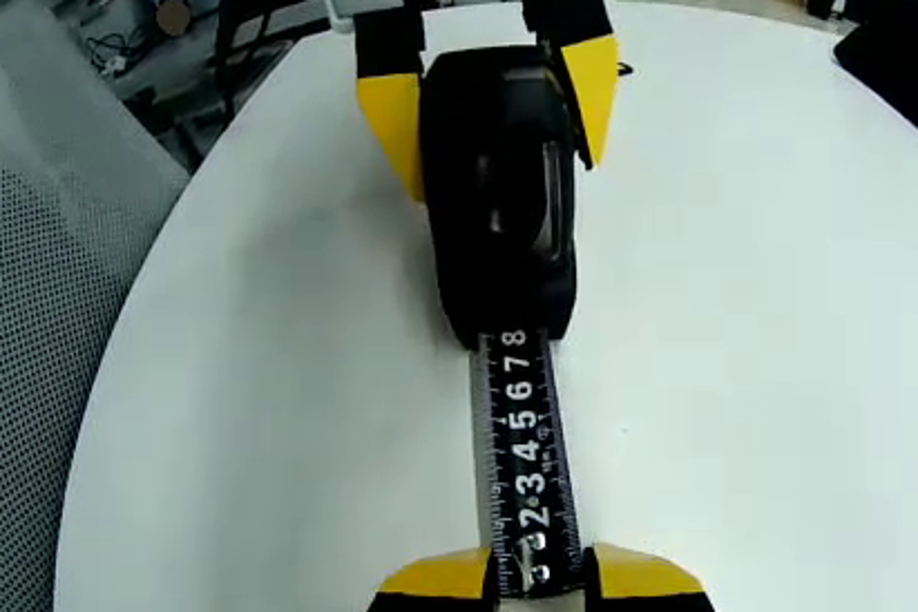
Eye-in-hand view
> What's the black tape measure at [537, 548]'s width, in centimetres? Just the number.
2.3
